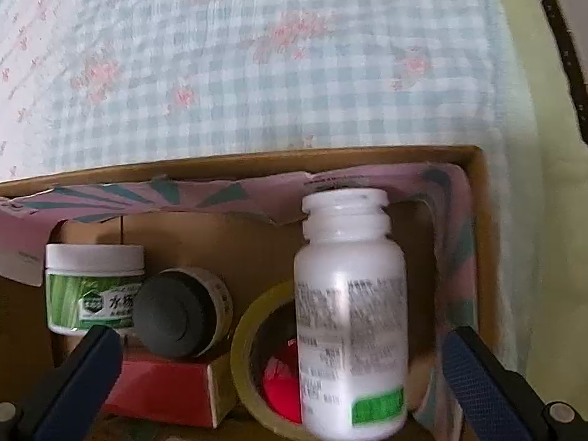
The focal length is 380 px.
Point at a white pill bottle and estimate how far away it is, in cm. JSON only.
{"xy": [352, 331], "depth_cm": 13.0}
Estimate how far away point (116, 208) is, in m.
0.21
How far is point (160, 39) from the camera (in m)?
0.26
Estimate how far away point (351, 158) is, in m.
0.13
